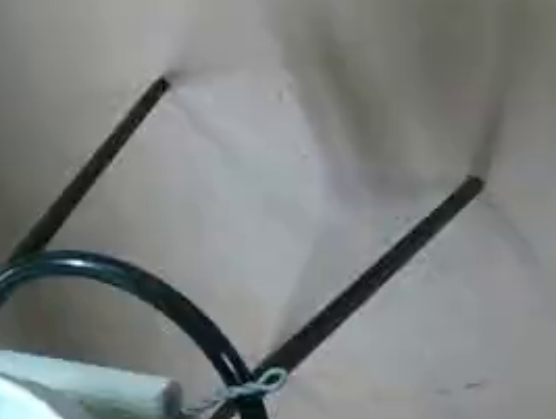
Operator: The tripod seen at (113, 265) and the point at (236, 103): which is further from the camera?
Robot: point at (236, 103)
Operator: Next, the distance between the tripod seen at (113, 265) and the point at (200, 286). Give it in m.
Robot: 0.151
Operator: What depth would a depth sensor at the camera report for the point at (103, 117) in m?
Robot: 0.300
Operator: How much is the distance from the point at (103, 117) to the point at (46, 234) in m?
Robot: 0.061
Operator: Which is farther away in this picture, the point at (200, 286) or the point at (334, 59)?
Robot: point at (200, 286)
Operator: The point at (46, 234) nearer to the lens than the point at (250, 67)?
Robot: no
Operator: Any idea how far the point at (267, 255) is from the point at (250, 67) in m?
Robot: 0.069
Operator: For this image, determine the depth of the point at (267, 255). Give it in m.
Robot: 0.298
